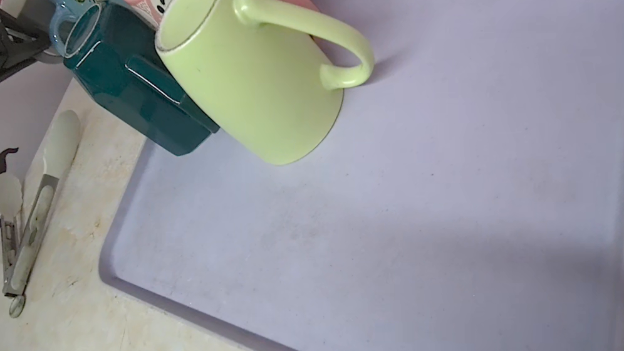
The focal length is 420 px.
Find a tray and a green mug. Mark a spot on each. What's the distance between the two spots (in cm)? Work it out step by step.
Tray: at (417, 263), depth ~ 21.4 cm
Green mug: at (237, 49), depth ~ 23.1 cm
Offset in the image plane ~ 14.2 cm
Depth offset = 23.1 - 21.4 = 1.7 cm
Distance = sqrt(offset in the image plane**2 + depth offset**2) = sqrt(14.2**2 + 1.7**2) = 14.3 cm
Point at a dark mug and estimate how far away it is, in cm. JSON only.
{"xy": [112, 59], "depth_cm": 30.7}
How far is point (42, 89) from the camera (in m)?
0.73
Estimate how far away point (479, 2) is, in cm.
25.1
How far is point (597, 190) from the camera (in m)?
0.18
